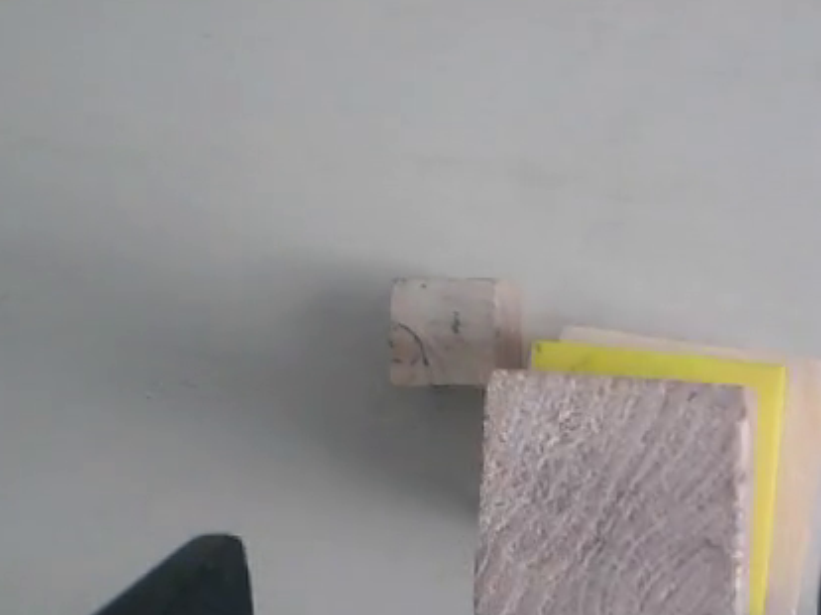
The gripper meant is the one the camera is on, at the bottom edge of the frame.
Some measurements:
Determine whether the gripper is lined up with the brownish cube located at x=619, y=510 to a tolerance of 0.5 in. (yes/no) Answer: no
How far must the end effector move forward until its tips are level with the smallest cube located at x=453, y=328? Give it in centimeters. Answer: about 22.8 cm
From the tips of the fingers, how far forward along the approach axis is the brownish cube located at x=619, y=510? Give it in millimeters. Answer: about 54 mm
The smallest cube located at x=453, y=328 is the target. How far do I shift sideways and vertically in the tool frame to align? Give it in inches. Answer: left: 1.0 in / down: 1.9 in
